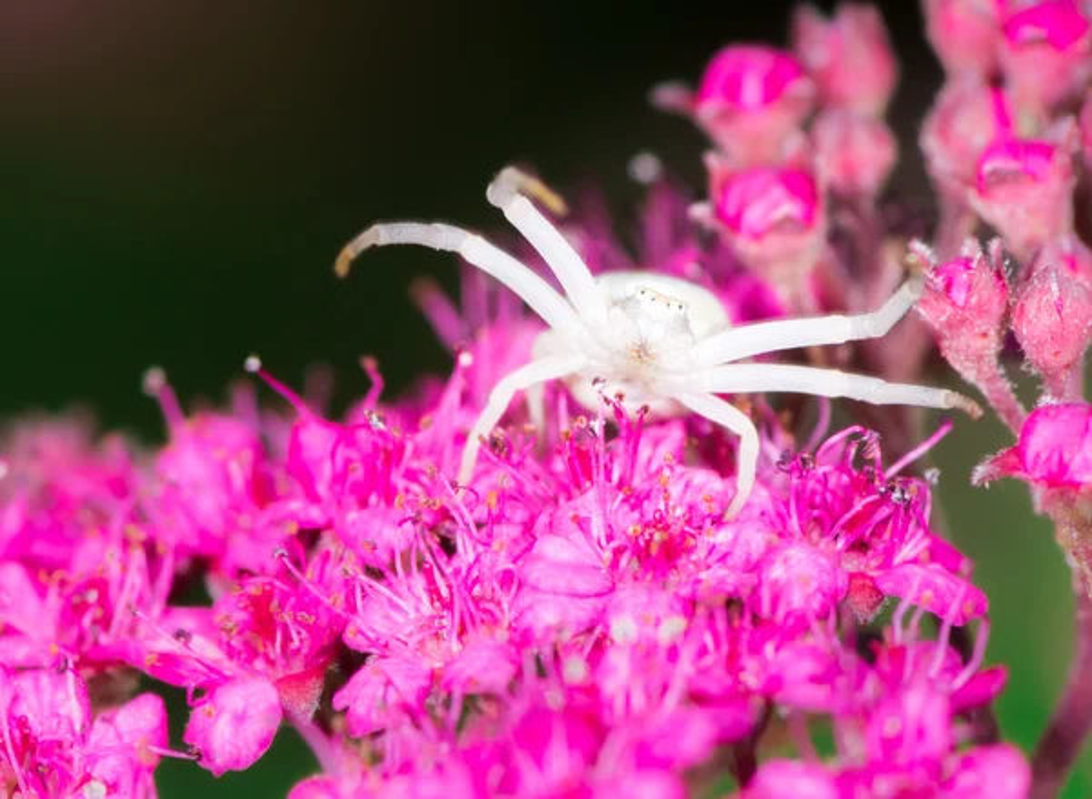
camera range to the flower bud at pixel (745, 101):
7 centimeters
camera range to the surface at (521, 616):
6 centimeters
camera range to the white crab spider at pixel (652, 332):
6 centimeters
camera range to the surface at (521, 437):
6 centimeters
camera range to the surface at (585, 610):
6 centimeters
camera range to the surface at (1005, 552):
8 centimeters
